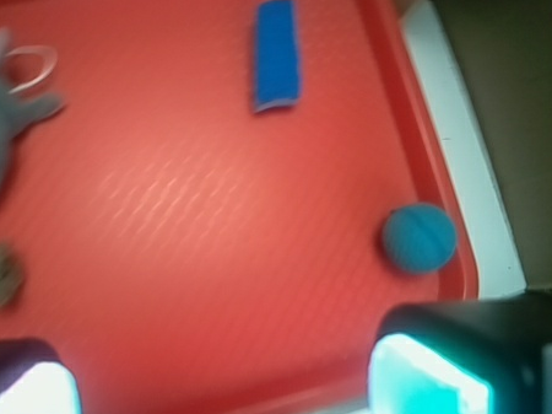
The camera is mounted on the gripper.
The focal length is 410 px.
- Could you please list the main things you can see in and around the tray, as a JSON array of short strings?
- ["red tray", "teal ball", "blue rectangular strip", "grey object with a pale loop, partly in view", "small brownish object, partly in view", "gripper fingers"]
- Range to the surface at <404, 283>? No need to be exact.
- Around 26 centimeters.
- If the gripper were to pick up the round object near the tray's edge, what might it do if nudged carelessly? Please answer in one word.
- Roll
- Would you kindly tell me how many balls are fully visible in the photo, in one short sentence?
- There is one ball fully visible.
